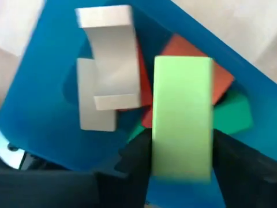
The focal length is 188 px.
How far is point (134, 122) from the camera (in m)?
0.173
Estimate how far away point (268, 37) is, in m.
0.172
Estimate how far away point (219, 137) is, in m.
0.091
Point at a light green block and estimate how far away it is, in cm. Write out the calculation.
Position in the image: (183, 116)
Edge pixels: (181, 180), (183, 56)
Apparent size = sqrt((183 - 181)^2 + (180 - 56)^2) = 124 px
Real size: about 5.9 cm
Distance from the camera = focal length * real size / apparent size = 188 * 5.9 / 124 = 8.9 cm
